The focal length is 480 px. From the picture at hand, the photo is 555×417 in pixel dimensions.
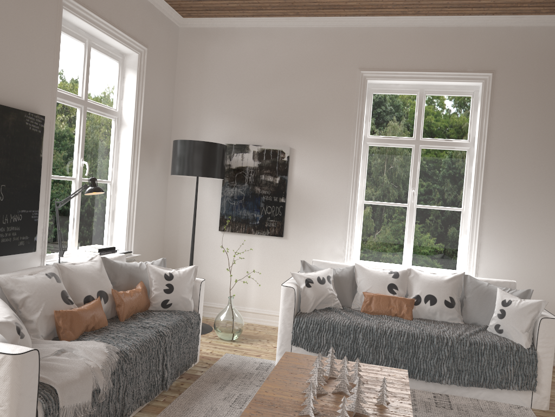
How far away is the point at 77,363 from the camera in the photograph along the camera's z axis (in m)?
2.26

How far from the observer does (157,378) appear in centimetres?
291

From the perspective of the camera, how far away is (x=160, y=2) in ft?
15.0

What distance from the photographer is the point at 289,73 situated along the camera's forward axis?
4.84m

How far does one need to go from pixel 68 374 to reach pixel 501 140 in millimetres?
3977

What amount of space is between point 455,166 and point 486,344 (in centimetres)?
192

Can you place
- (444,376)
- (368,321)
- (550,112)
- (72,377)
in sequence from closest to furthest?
(72,377) < (444,376) < (368,321) < (550,112)

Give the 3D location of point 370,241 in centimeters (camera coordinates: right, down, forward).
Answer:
(94, 33, 488)

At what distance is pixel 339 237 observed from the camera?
474 centimetres

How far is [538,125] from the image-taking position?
14.2ft

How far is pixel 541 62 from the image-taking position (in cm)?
432

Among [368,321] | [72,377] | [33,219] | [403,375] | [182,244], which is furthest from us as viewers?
[182,244]

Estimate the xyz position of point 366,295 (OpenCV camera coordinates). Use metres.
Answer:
(0.71, 0.70, 3.88)

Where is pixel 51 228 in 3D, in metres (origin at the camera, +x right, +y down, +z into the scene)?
(-1.75, 0.16, 3.72)

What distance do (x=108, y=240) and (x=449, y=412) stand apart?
3172mm

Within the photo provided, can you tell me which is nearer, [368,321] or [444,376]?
[444,376]

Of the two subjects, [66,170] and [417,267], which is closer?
[66,170]

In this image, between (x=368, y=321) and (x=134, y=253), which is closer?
(x=368, y=321)

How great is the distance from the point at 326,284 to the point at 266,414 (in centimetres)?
173

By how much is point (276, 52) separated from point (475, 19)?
1.88 metres

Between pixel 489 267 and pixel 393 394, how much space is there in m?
2.32

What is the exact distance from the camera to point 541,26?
432 centimetres

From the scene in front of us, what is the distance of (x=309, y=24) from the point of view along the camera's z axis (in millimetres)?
4770
